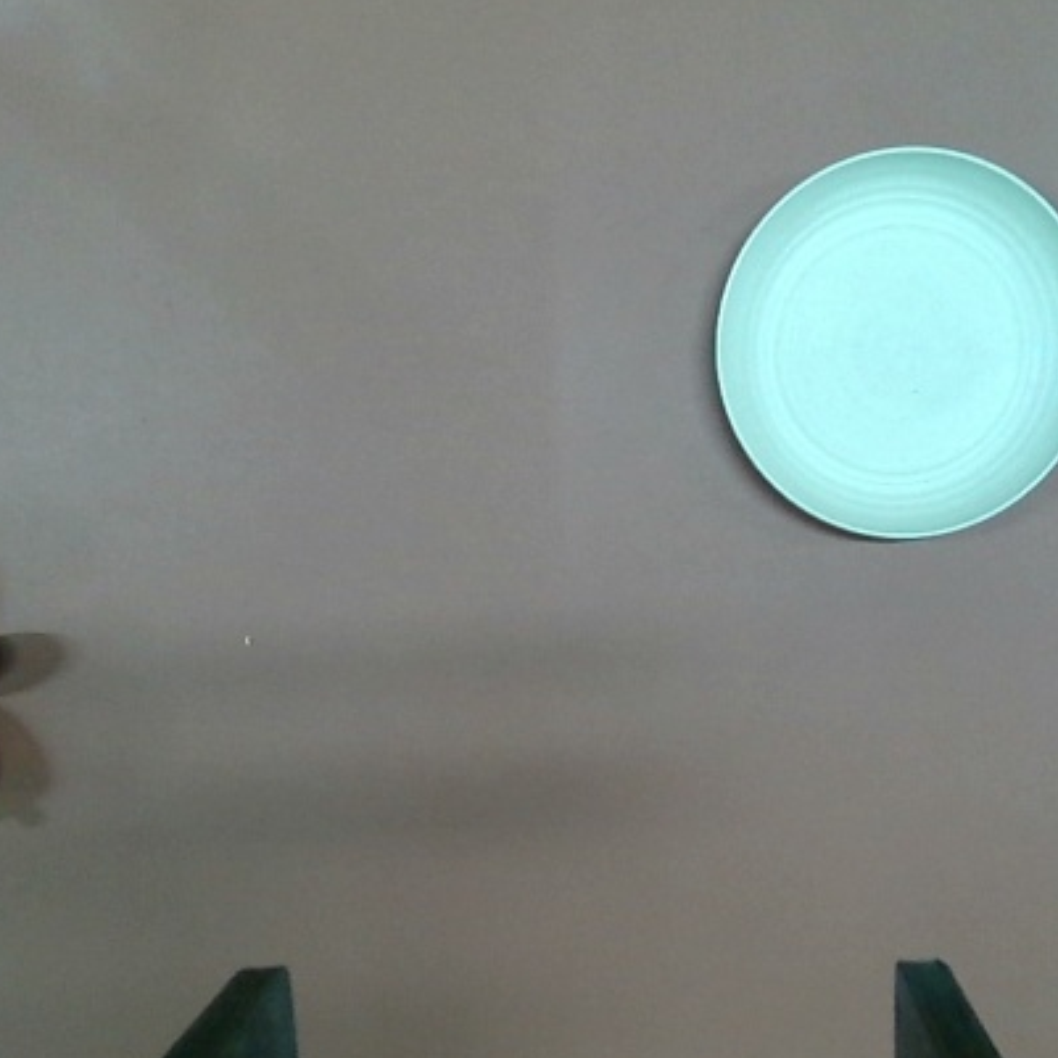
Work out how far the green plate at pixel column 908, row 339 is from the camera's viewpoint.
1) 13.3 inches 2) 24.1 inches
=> 2)
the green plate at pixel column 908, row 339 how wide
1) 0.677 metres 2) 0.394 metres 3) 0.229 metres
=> 3)
